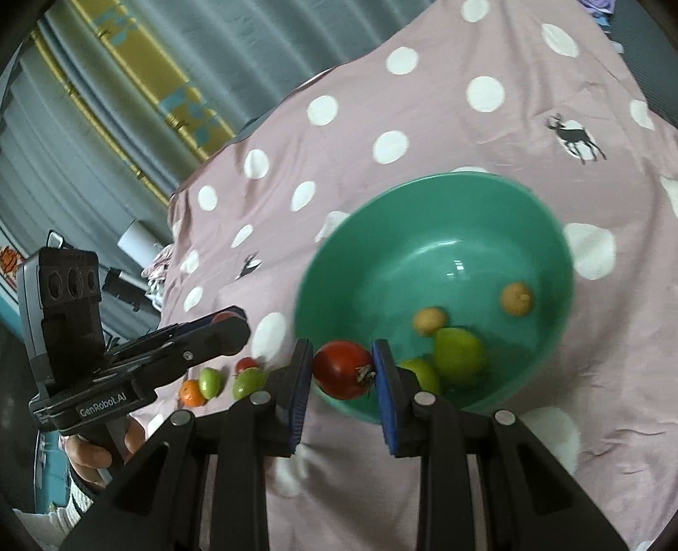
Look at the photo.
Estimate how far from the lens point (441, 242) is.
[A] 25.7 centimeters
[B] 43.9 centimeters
[A] 25.7 centimeters
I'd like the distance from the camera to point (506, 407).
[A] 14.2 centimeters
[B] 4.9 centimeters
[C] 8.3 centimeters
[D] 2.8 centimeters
[A] 14.2 centimeters
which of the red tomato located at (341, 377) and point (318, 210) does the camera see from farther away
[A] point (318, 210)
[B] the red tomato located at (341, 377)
[A] point (318, 210)
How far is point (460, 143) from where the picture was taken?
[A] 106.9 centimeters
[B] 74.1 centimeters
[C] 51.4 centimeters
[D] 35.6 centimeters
[D] 35.6 centimeters
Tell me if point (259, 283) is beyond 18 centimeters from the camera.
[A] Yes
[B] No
[A] Yes
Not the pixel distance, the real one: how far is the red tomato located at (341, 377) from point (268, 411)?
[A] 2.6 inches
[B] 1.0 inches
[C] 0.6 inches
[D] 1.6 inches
[D] 1.6 inches
